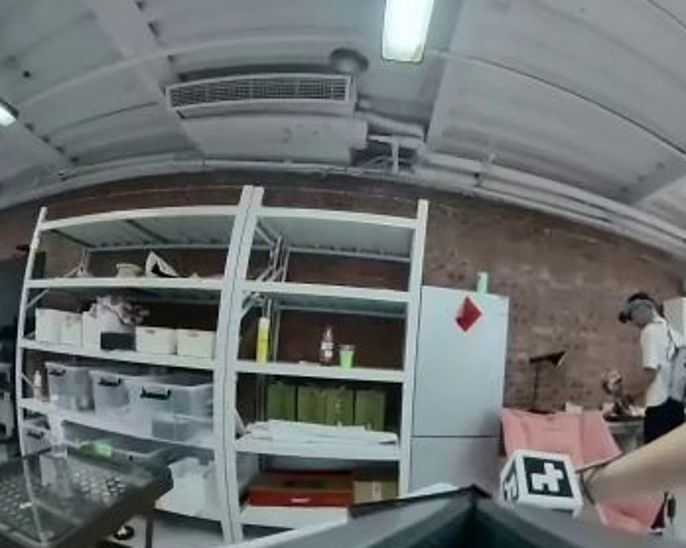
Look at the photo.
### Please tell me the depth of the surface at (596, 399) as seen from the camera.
Around 1.85 m.

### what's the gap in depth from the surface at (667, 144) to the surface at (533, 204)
0.91 m.

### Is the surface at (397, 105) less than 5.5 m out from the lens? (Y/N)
Y.

